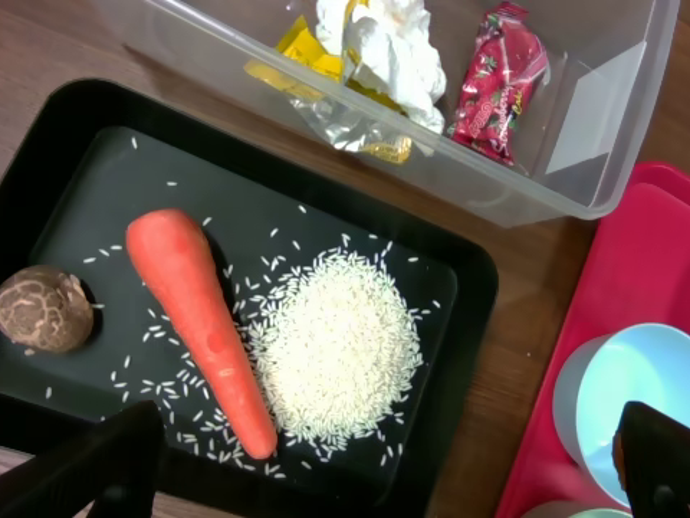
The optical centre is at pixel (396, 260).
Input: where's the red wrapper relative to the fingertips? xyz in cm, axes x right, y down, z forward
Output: [7.8, -16.5, 22.4]
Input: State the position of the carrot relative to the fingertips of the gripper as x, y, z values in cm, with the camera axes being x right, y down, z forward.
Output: [-11.9, -4.5, 14.9]
